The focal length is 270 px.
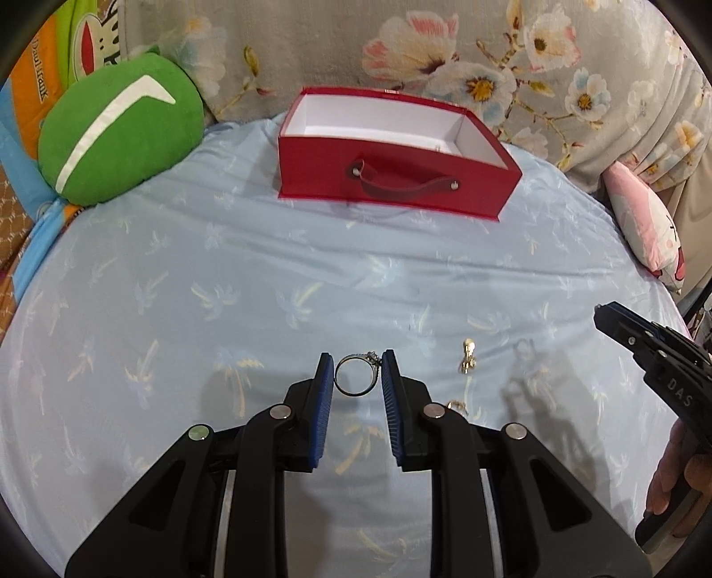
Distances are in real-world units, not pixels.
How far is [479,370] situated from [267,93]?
1.939 feet

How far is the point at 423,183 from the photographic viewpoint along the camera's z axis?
32.9 centimetres

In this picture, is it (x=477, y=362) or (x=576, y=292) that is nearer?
(x=477, y=362)

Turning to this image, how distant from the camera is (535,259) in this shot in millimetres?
329

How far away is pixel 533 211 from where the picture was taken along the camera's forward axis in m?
0.428

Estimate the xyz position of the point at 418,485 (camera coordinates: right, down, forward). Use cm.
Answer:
(4.3, 13.5, 14.8)

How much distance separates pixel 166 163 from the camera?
1.229 feet

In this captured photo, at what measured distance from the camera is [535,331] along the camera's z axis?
24.5 centimetres

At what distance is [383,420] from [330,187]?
27.8cm

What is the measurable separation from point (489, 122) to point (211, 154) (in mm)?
612

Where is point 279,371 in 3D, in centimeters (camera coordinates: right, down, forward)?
(-5.7, 6.2, 19.3)

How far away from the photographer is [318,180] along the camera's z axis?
32.5 cm

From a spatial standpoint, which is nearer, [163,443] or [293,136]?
[163,443]

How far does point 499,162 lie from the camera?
355mm

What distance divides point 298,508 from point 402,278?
219mm

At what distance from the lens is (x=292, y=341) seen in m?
0.210

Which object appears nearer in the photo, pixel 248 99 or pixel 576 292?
pixel 576 292

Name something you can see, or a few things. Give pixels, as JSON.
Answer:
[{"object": "ring", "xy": [356, 376]}]
